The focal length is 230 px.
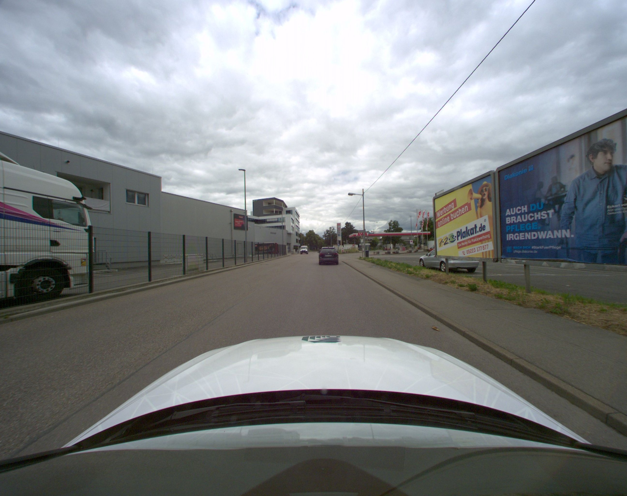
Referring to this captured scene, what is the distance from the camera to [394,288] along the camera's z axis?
27.2 feet

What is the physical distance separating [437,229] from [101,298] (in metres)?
12.7

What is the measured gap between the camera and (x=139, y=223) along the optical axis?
23627mm

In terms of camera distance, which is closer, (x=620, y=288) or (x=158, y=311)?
(x=158, y=311)

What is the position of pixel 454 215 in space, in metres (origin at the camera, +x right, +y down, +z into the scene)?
(5.38, -1.21, 9.24)

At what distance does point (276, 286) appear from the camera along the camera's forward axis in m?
9.54

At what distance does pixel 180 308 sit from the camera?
621cm

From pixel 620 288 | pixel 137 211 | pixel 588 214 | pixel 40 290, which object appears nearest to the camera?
pixel 588 214

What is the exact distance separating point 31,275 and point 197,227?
33.3 metres

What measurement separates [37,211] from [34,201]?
31cm

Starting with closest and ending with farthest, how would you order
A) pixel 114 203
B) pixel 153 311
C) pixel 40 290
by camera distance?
pixel 153 311
pixel 40 290
pixel 114 203

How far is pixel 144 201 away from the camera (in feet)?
80.0

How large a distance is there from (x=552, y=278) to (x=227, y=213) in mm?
43220

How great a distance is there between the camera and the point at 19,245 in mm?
6161

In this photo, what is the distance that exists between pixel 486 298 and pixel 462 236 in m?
3.13

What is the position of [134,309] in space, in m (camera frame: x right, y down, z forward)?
(-4.75, 1.62, 6.08)

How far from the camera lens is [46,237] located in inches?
264

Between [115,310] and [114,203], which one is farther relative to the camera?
[114,203]

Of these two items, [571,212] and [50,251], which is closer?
[571,212]

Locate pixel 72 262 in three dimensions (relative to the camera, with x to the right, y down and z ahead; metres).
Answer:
(-7.64, 0.48, 7.31)

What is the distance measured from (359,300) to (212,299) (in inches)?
175

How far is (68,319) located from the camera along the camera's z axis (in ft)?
17.2

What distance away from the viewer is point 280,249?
42.8 metres
